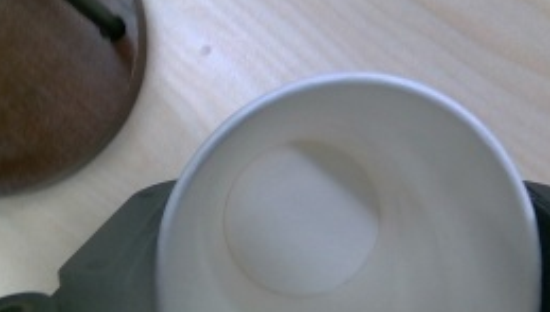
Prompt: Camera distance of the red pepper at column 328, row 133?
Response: I'd need a view that shows the red pepper, and this one doesn't.

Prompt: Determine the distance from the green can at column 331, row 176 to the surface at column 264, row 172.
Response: The camera can't see the green can from here.

Prompt: Estimate the distance between the camera and the surface at column 493, row 132.
Response: 16.2 centimeters

Prompt: the depth at the cup at column 304, row 213?
Response: 15.9 centimeters

Prompt: distance camera the surface at column 37, row 68
Response: 15.5 centimeters

